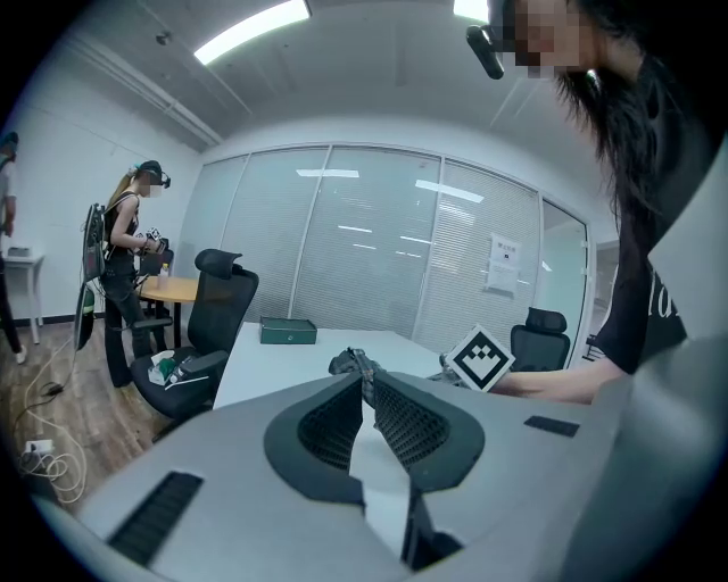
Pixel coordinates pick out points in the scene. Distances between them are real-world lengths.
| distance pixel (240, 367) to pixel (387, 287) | 1.12 m. |
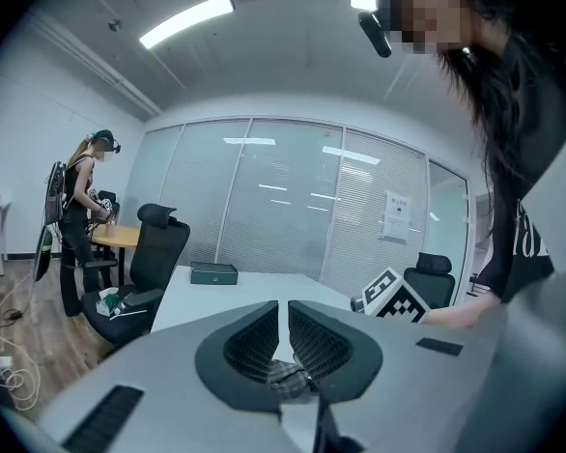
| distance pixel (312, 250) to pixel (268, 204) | 0.62 m. |
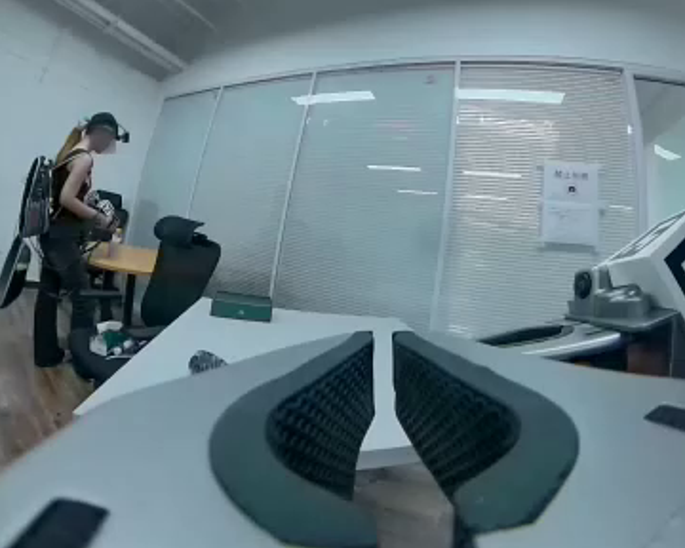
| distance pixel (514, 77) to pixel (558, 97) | 0.30 m. |
